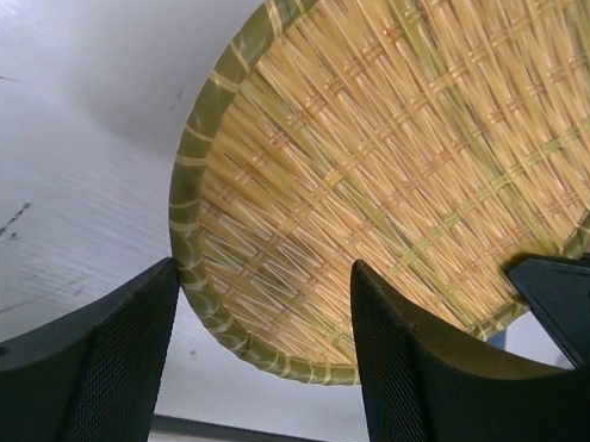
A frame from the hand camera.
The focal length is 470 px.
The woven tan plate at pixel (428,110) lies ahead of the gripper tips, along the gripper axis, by 4.4 centimeters.
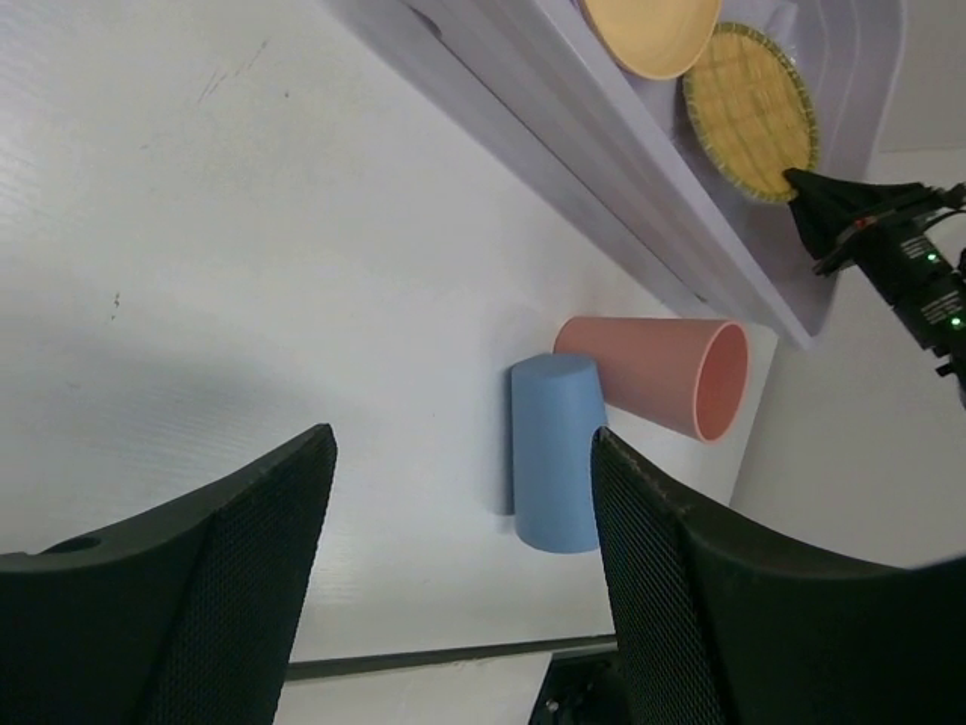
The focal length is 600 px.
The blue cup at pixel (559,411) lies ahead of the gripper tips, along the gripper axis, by 15.3 centimeters.
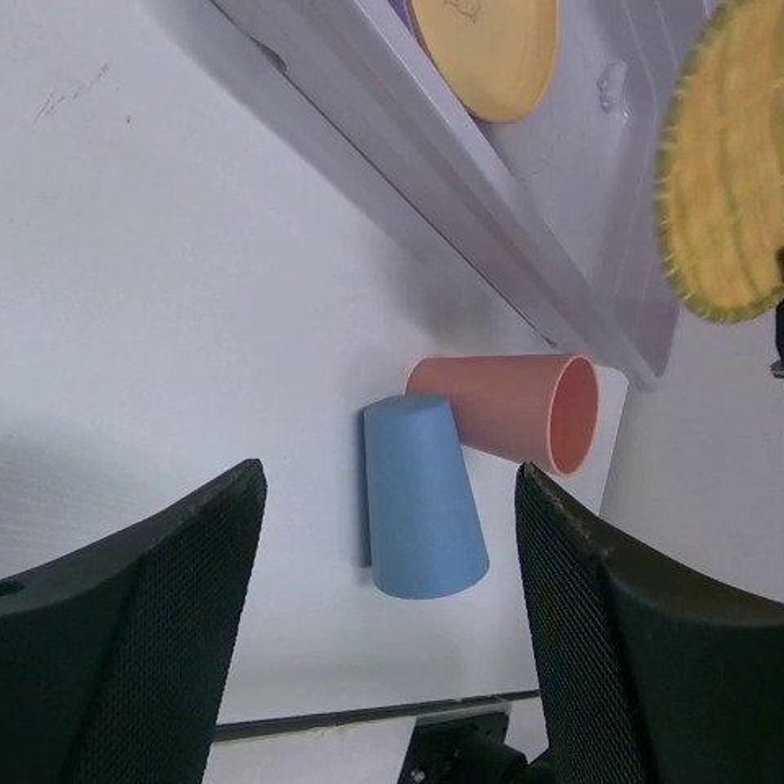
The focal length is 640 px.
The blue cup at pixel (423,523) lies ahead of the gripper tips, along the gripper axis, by 12.8 centimeters.
